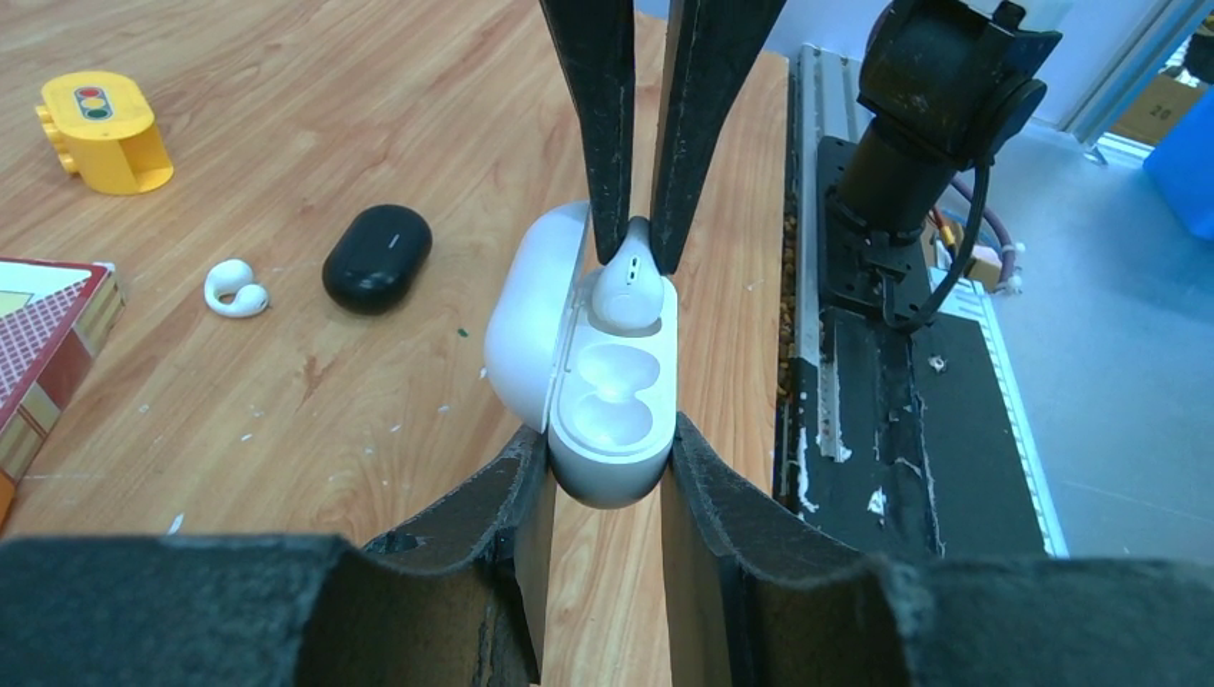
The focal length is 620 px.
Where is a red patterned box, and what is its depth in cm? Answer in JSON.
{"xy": [43, 351], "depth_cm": 21.8}
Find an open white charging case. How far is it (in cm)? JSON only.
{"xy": [609, 394], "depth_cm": 11.9}
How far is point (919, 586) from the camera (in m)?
0.034
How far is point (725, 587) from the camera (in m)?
0.069
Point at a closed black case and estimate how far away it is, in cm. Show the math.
Pixel: (377, 258)
Edge pixels: (341, 237), (414, 279)
Size in pixels = sqrt((414 - 341)**2 + (279 - 237)**2) = 84 px
True size ~ 3.9 cm
Distance from the camera = focal length * true size / size in pixels = 620 * 3.9 / 84 = 28.8 cm
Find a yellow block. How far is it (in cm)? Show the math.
Pixel: (103, 129)
Edge pixels: (75, 72), (134, 194)
Size in pixels = sqrt((134 - 75)**2 + (194 - 72)**2) = 136 px
True size ~ 6.8 cm
Distance from the camera = focal length * true size / size in pixels = 620 * 6.8 / 136 = 31.0 cm
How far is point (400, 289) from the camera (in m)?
0.282
